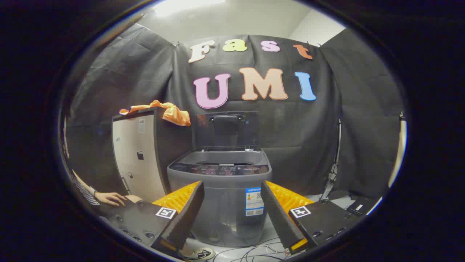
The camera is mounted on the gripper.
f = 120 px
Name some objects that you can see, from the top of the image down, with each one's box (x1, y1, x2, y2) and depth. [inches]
- colorful letter: [239, 67, 288, 100]; 28.6 in
- colorful letter: [295, 72, 316, 101]; 28.7 in
- colorful letter: [193, 74, 231, 109]; 32.3 in
- orange cloth: [119, 100, 191, 126]; 15.3 in
- gray washing machine: [167, 111, 272, 247]; 20.2 in

